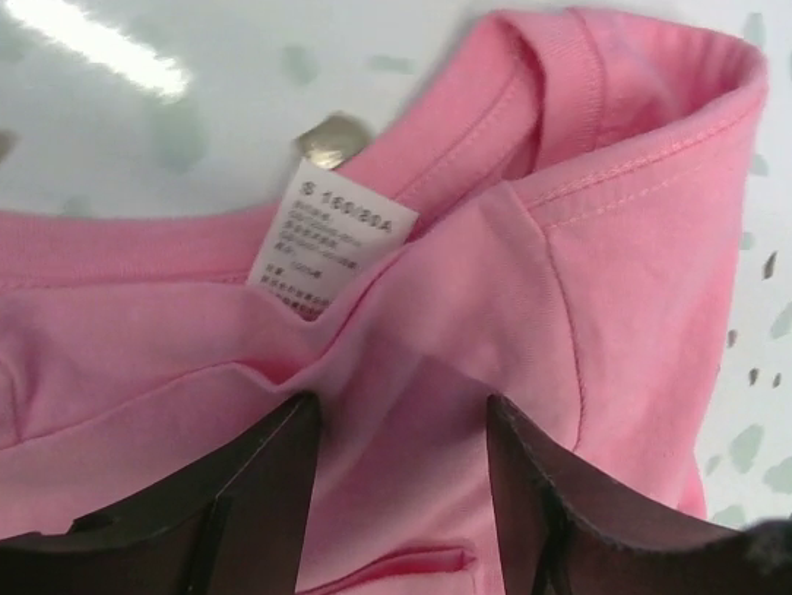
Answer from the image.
From the hand's current position, the pink t-shirt seen at (570, 163) is to the right.
Along the gripper's pointing direction, the pink t-shirt seen at (570, 163) lies ahead of the fingertips by 38 mm.
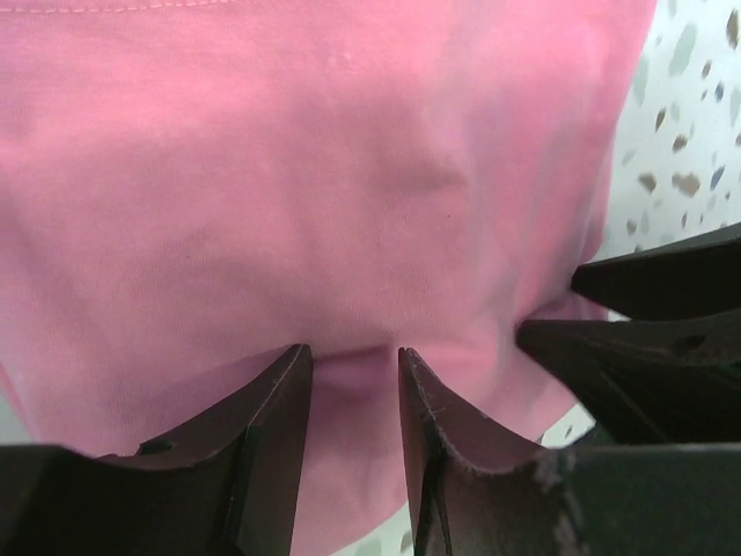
From the hand's current position, the pink cloth seen at (240, 180) is to the left.
Along the gripper's pointing direction, the pink cloth seen at (240, 180) lies ahead of the fingertips by 22 mm.
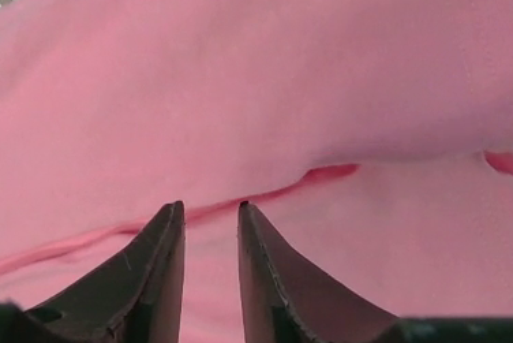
From the hand's current position, the pink cloth seen at (307, 34) is to the right.
Along the gripper's pointing direction, the pink cloth seen at (307, 34) lies ahead of the fingertips by 61 mm.
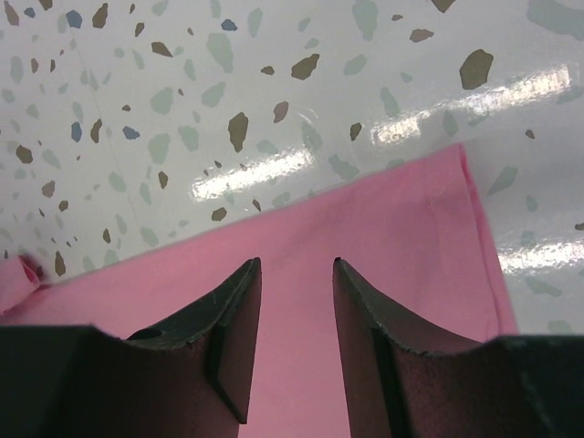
From the hand's current position, the pink cloth seen at (411, 227) is to the right.
Along the gripper's pointing direction, the pink cloth seen at (411, 227) lies ahead of the fingertips by 50 mm.
